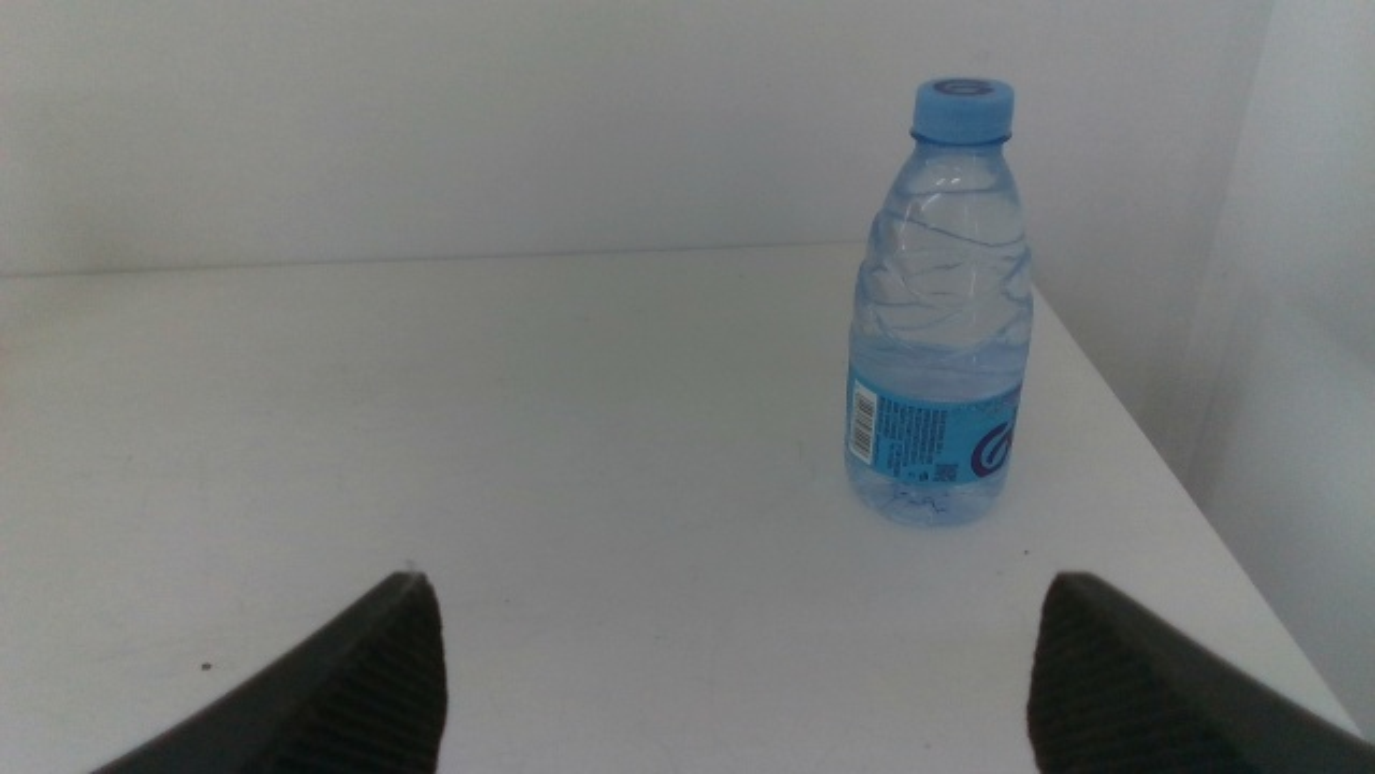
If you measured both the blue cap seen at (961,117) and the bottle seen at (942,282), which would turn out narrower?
The blue cap.

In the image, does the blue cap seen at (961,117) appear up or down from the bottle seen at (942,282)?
Up.

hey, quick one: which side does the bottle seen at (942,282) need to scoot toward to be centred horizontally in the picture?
Left.

